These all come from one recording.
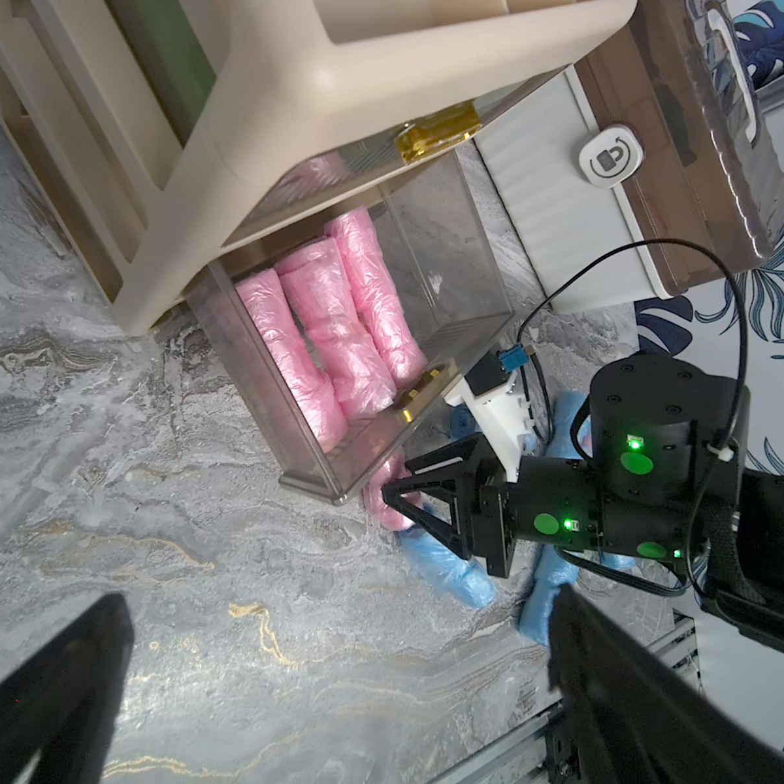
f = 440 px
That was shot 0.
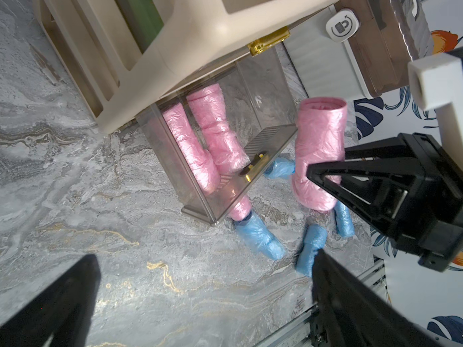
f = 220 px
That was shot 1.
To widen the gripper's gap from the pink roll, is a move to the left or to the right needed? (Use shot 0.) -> right
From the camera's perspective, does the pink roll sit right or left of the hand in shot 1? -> right
